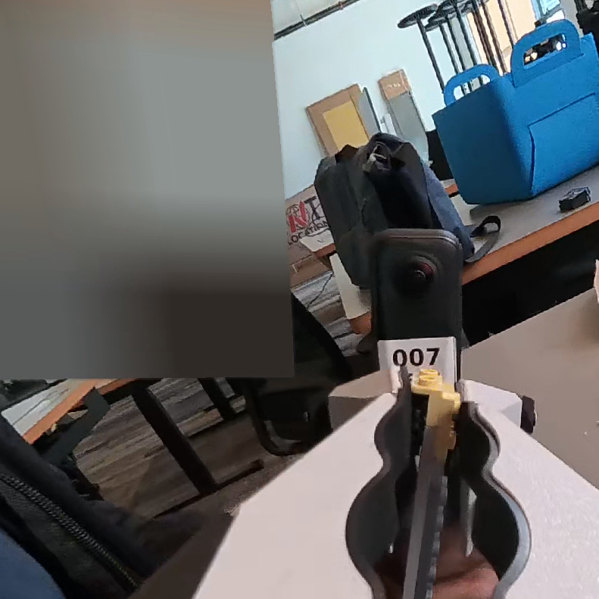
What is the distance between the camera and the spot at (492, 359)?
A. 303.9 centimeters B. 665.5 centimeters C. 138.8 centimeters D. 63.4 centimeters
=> D. 63.4 centimeters
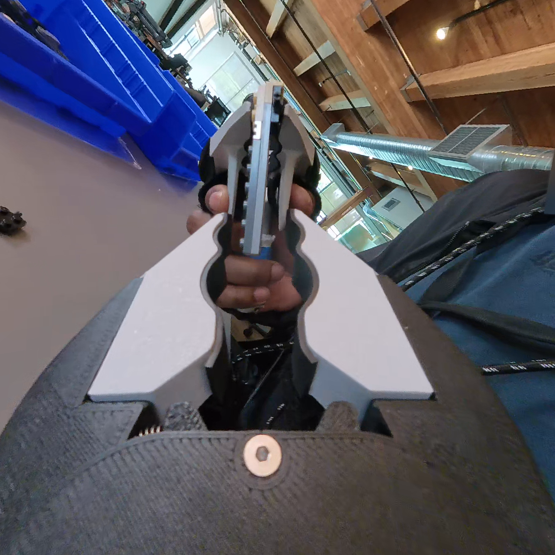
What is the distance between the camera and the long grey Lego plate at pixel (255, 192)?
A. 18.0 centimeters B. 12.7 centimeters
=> B. 12.7 centimeters
